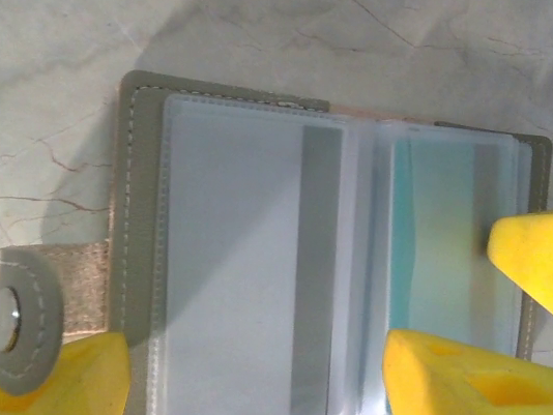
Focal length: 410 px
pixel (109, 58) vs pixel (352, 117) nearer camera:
Pixel (109, 58)
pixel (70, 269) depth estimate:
0.09 m
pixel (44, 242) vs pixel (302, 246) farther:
Pixel (302, 246)
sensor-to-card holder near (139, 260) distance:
0.10 m
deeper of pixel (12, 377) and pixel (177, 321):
Pixel (177, 321)
